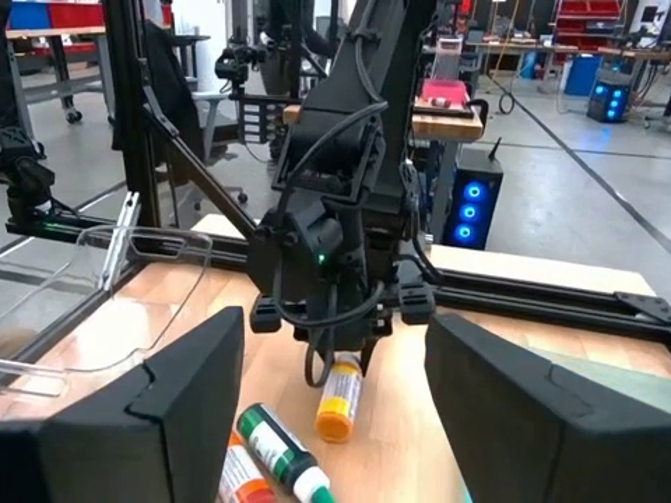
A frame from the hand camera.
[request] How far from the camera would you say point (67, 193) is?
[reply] The camera is separated from point (67, 193) by 2.969 m.
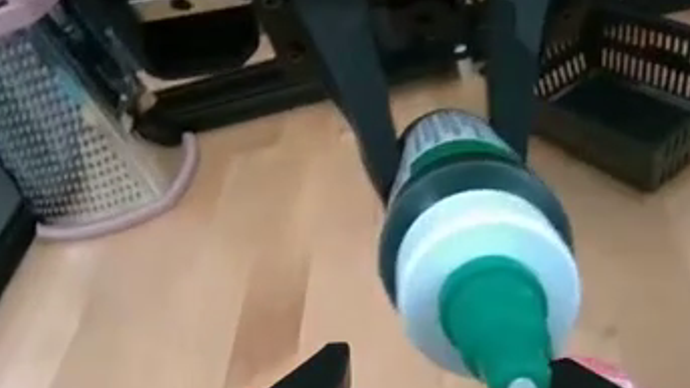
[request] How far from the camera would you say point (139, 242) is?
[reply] The camera is separated from point (139, 242) by 0.555 m.
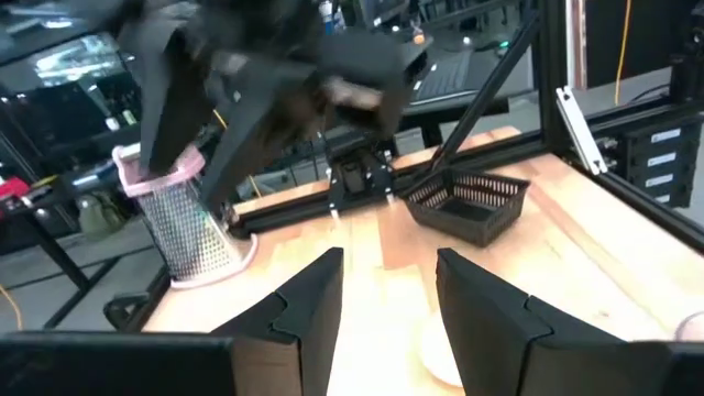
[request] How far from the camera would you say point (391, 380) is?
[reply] The camera is separated from point (391, 380) by 0.349 m.
